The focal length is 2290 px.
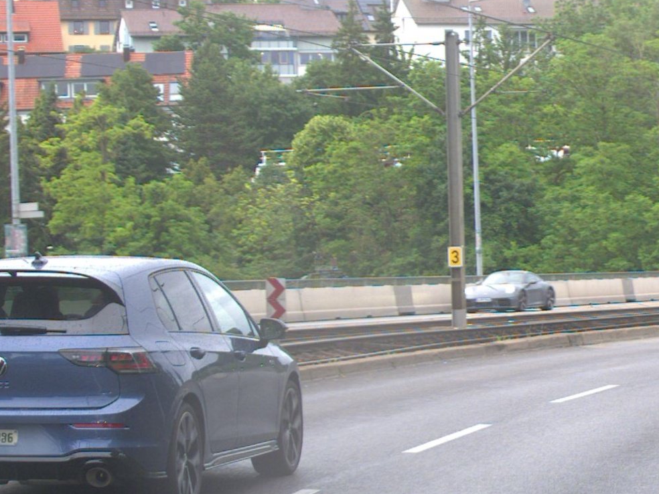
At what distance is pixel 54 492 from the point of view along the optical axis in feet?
38.0

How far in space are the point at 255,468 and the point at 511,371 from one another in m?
13.8

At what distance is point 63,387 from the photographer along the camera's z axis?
38.0 feet

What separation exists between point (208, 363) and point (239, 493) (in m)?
1.70

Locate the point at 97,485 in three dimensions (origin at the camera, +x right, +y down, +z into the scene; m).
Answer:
(-1.17, 1.19, 11.59)

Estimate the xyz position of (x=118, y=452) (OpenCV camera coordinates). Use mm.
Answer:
(-1067, 1037, 11660)

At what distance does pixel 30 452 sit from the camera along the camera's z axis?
1157 centimetres

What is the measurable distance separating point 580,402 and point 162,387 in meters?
11.0

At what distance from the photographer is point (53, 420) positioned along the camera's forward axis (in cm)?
1155

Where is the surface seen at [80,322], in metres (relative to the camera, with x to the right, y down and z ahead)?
(-1.27, 0.38, 11.75)

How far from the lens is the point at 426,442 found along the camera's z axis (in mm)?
18235

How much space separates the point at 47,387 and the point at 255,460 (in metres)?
2.55

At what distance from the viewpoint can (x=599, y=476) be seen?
1518 cm

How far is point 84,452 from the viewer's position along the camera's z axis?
11548 millimetres

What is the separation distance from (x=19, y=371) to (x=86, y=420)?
0.42 metres

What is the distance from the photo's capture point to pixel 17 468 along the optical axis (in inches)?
454

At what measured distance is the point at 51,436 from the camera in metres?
11.6
